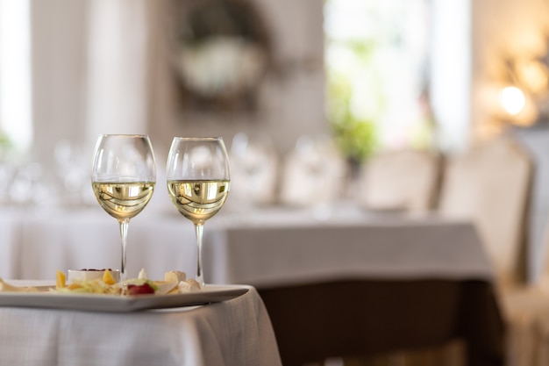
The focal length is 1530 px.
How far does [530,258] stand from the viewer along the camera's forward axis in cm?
605

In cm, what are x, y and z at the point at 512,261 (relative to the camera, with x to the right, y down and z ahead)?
(92, 31, 591)

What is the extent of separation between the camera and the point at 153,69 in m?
12.0

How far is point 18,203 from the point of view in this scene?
17.1 ft

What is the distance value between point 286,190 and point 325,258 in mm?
5113

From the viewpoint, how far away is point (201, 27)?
1290 centimetres

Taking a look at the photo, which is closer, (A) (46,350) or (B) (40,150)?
(A) (46,350)

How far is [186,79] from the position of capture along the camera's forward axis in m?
12.9

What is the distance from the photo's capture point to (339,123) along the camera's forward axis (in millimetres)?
13982

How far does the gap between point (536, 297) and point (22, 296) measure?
4.06 metres

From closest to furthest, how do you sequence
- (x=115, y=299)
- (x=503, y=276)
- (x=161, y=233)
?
1. (x=115, y=299)
2. (x=161, y=233)
3. (x=503, y=276)

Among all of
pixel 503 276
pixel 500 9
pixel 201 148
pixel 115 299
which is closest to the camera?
pixel 115 299

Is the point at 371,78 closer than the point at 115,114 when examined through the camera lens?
No

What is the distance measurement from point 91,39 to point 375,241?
761 cm

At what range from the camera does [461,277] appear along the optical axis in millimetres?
5046

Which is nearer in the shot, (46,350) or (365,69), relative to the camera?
(46,350)

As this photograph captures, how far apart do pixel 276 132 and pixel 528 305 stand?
797 centimetres

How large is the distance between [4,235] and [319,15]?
30.1 feet

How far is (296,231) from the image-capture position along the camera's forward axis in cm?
445

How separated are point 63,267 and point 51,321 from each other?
9.26ft

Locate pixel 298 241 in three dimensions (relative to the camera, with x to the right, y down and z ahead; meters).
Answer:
(0.07, 0.17, 4.45)

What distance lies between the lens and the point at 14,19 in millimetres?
11788

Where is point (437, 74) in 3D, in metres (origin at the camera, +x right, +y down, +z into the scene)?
(1.53, -1.02, 14.37)
